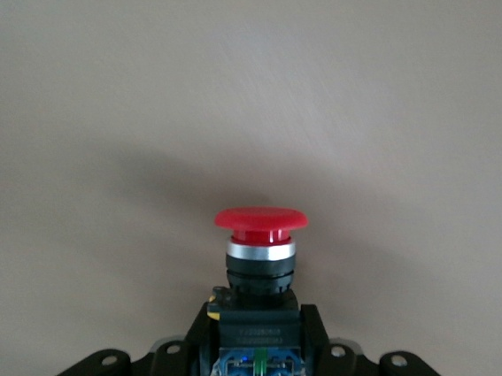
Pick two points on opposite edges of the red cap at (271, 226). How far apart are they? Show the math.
Actual size ≈ 3.6 cm
Endpoints: (220, 226), (304, 226)
Apparent size = 304 − 220 = 84 px
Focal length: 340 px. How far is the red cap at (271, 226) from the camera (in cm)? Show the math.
Depth = focal length × actual size ÷ apparent size = 340 × 3.6 ÷ 84 = 14.6 cm
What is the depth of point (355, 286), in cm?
21.5
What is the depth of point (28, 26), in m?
0.190
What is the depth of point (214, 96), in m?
0.197
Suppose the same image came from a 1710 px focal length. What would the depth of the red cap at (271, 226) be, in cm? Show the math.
Depth = focal length × actual size ÷ apparent size = 1710 × 3.6 ÷ 84 = 73.3 cm
